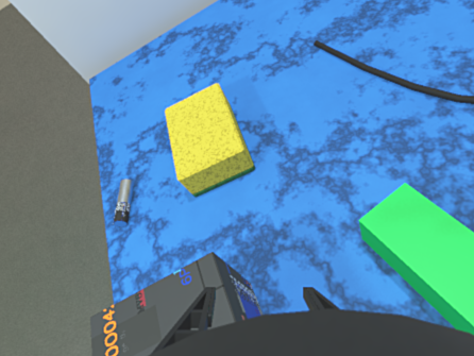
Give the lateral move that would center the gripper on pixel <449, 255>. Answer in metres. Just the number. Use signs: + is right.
0.112
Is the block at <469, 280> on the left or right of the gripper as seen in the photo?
right
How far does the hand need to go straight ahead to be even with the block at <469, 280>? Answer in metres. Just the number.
0.039
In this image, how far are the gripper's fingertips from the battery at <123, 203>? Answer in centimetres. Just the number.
23.2
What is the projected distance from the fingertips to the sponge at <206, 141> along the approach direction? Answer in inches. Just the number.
6.5
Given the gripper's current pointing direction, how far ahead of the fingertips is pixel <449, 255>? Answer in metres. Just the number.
0.049
